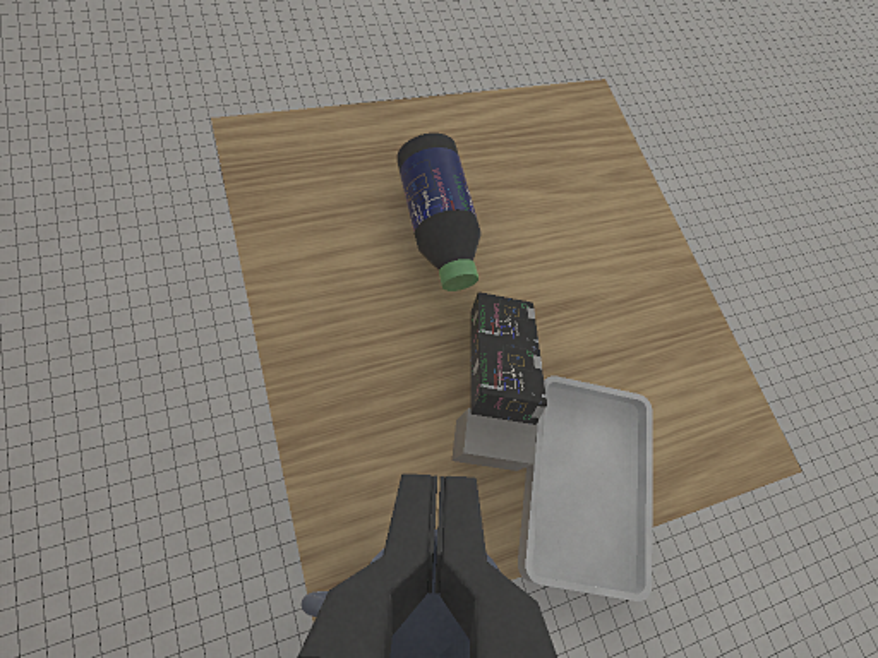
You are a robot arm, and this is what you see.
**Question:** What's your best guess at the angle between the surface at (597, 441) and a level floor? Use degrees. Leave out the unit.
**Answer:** 0

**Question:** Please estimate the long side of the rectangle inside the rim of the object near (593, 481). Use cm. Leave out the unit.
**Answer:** 14

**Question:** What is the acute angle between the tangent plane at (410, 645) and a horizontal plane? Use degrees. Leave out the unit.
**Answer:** 0

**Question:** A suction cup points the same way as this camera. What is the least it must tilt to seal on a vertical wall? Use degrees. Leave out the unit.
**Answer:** 66

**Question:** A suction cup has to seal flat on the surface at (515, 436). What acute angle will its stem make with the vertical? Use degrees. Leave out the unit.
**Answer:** 0

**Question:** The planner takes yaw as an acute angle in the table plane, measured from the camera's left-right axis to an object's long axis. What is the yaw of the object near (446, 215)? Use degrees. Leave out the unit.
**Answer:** 77

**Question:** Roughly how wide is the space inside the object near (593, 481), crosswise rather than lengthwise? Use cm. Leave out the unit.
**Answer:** 8

